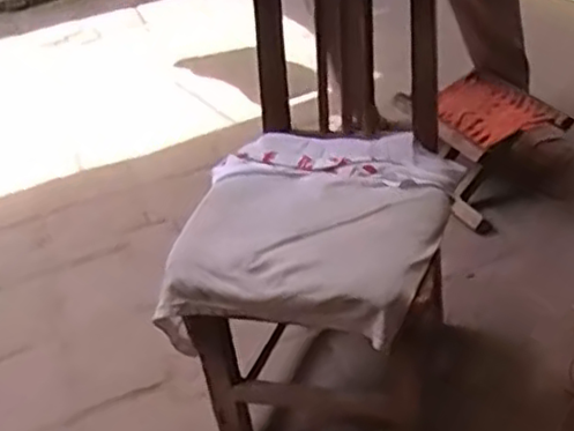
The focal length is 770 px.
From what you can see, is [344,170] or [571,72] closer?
[344,170]

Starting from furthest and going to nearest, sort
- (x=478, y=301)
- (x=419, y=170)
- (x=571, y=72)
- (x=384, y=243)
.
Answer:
(x=571, y=72) > (x=478, y=301) > (x=419, y=170) > (x=384, y=243)

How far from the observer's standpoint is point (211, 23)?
264.7 cm

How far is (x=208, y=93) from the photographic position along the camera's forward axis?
2.250 m

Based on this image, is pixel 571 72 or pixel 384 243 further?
pixel 571 72

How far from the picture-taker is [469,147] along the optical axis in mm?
1429

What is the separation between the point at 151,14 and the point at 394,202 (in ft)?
6.203

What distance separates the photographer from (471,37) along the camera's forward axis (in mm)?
1606

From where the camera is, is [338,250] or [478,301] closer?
[338,250]

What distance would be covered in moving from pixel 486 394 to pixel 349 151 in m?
0.403

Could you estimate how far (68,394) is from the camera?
1.330 m

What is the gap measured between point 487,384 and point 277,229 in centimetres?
39.5

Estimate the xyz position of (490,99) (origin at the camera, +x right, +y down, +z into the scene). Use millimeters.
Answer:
(404, -229, 1512)

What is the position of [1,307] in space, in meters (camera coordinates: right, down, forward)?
(-0.563, 0.183, 1.559)

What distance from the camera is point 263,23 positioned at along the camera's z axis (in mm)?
1106

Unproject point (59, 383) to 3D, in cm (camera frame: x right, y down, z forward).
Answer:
(-39.4, 29.1, 136.5)

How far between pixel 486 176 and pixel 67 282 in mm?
890

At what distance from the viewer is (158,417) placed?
123.2 centimetres

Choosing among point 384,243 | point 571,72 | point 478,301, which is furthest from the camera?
point 571,72

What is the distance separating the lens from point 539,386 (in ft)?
3.683

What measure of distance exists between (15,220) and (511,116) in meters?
1.117

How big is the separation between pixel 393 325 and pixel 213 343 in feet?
0.910

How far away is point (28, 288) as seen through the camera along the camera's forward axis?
1602 mm
